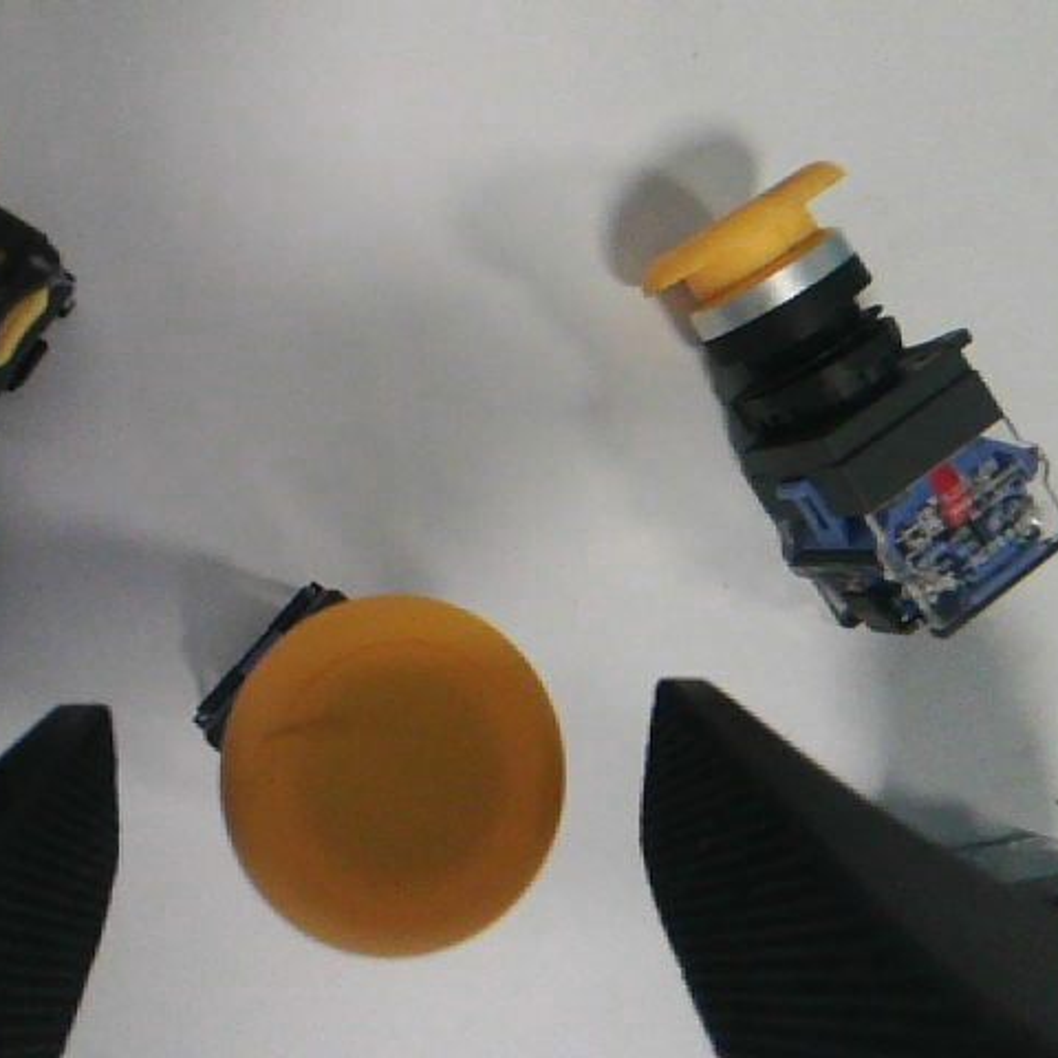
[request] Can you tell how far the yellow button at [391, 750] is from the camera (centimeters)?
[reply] 11.9 cm, roughly.
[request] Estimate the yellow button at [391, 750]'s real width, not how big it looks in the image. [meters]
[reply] The yellow button at [391, 750]: about 0.038 m.
